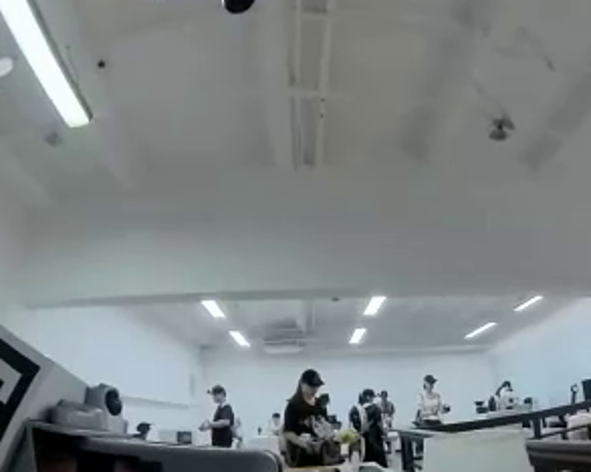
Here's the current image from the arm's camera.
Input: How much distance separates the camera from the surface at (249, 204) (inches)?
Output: 118.5 in
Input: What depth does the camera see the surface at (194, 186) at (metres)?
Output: 3.165 m
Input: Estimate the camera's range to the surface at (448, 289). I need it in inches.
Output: 101.2 in
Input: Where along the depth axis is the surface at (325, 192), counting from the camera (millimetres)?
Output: 3032 mm
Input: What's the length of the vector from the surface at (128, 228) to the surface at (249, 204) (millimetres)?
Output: 1240 mm
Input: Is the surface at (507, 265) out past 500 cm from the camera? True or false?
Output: false
